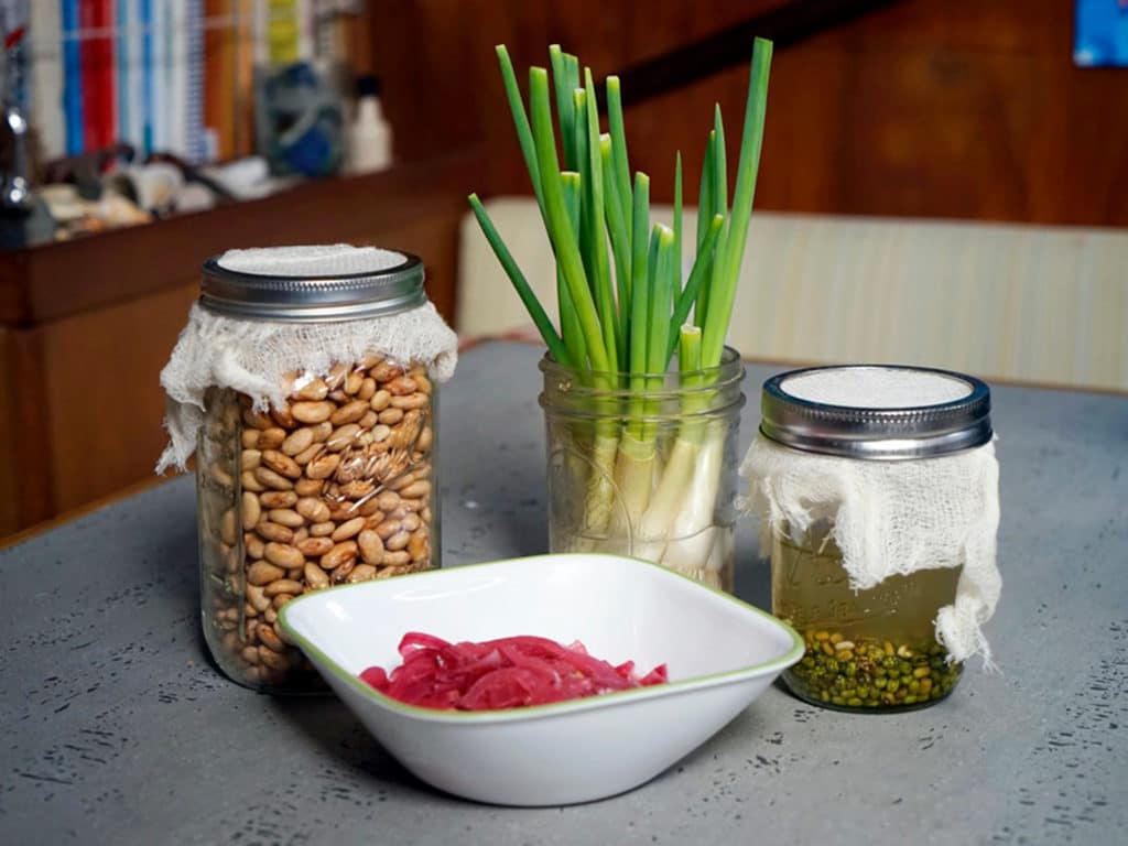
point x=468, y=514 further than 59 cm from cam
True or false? true
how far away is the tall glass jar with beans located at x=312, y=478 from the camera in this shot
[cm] 88.5 cm
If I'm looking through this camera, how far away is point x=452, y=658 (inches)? 33.3 in
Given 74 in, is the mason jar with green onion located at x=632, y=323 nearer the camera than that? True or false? true
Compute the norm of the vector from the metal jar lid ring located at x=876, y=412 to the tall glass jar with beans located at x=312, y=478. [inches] 8.8 in
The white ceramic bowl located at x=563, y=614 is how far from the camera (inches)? 35.7 in
